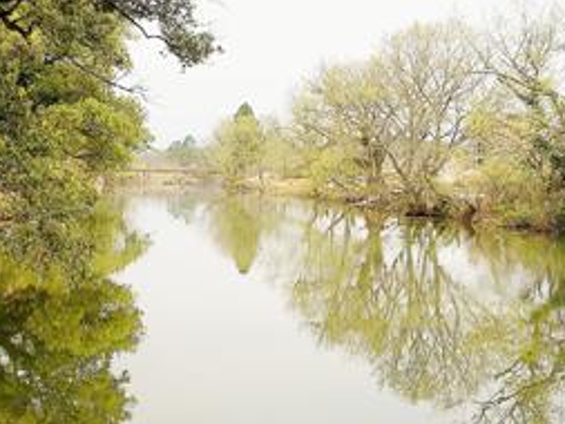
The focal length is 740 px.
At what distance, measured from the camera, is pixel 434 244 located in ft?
123

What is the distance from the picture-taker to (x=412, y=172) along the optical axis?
180 feet

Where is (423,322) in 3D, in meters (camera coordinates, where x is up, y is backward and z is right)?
(-2.90, -19.71, 3.73)

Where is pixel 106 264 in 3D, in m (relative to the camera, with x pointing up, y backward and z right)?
(-1.98, -28.59, -6.80)

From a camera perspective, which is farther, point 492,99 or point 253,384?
point 492,99

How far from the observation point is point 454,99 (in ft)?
173

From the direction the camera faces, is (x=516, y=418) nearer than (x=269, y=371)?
Yes

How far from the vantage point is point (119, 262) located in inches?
1170

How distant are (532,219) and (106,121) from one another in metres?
24.8

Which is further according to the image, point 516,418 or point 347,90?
point 347,90

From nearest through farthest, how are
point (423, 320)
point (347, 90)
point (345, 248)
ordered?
point (423, 320) < point (345, 248) < point (347, 90)

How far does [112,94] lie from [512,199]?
2454cm

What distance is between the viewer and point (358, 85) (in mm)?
57680

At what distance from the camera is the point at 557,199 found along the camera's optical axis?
133ft

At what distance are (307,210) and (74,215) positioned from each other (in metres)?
48.0

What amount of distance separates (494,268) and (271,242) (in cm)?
1427

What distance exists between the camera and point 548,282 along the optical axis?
1002 inches

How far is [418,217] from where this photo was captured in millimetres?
54028

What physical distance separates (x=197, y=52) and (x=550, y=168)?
27.7 m

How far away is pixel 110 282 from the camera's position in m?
24.6

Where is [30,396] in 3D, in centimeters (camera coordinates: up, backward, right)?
(-312, -1276, -431)

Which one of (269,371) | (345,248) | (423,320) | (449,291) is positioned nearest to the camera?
(269,371)

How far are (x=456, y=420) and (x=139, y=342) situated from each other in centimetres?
755
